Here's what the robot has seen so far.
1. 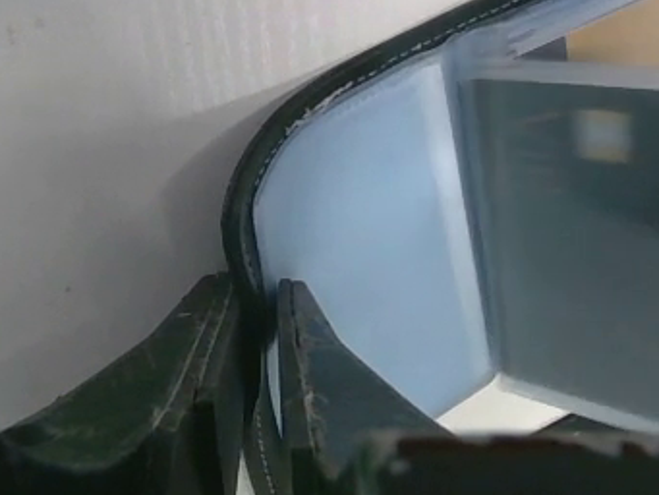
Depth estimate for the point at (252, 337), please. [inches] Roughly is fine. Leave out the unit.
6
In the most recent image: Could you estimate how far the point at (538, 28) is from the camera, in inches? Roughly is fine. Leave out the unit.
6
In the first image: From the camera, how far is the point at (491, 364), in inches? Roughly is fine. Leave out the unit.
8
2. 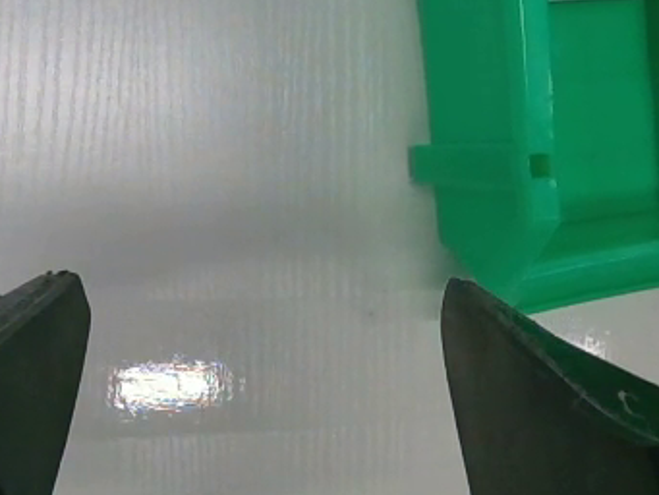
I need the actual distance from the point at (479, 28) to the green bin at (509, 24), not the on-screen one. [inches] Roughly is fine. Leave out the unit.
1
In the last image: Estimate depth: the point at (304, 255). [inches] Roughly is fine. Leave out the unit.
11
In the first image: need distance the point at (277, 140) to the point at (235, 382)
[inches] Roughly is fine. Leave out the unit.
2
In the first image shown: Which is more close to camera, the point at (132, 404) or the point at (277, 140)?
point at (132, 404)
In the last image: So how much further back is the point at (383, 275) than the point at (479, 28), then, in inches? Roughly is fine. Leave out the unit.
2
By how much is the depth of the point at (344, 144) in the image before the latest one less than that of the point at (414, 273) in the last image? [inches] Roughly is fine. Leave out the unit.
6
